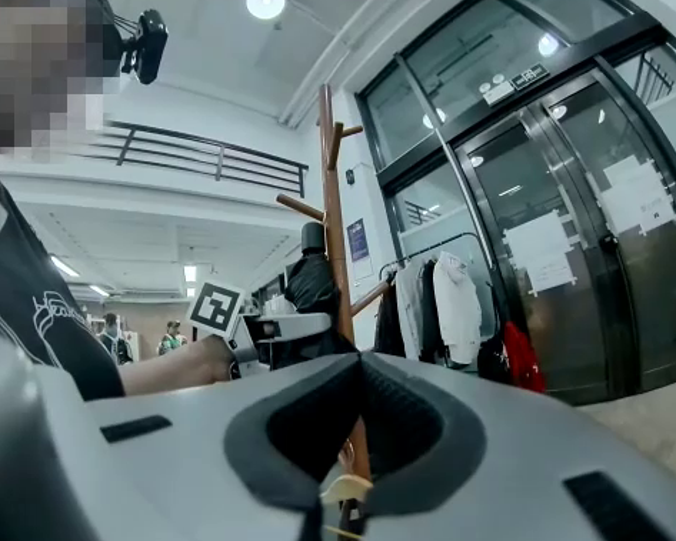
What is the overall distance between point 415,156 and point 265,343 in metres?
2.297

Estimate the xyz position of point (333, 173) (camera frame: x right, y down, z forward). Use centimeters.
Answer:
(-1.1, -18.8, 39.4)

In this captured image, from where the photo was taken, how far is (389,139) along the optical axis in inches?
96.88

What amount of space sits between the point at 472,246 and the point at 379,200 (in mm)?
1135

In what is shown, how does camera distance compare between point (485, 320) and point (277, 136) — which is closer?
point (485, 320)

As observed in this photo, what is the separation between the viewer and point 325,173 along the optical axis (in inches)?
15.58

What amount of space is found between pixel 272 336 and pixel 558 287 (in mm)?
1822

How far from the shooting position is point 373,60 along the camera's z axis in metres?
2.198

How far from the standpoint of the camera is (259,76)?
9.095 ft

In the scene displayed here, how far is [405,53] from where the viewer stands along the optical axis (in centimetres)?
204.9

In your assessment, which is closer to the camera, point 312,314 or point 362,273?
point 312,314

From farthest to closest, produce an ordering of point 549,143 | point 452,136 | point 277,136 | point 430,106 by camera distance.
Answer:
1. point 277,136
2. point 430,106
3. point 452,136
4. point 549,143

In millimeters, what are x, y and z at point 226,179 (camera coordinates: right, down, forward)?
(-1482, -1160, 2551)

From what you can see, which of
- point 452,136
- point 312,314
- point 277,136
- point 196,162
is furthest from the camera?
point 277,136

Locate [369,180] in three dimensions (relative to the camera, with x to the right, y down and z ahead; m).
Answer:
(0.346, -1.024, 2.303)

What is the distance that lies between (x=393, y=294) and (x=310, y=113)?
344.9 cm

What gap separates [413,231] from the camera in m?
2.160

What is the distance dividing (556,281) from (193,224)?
11.414 ft

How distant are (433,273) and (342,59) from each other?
315.5 cm

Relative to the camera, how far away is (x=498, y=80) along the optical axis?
1.143 m

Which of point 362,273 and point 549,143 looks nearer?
point 549,143

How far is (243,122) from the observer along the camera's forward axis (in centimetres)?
294.8

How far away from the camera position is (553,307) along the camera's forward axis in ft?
3.655
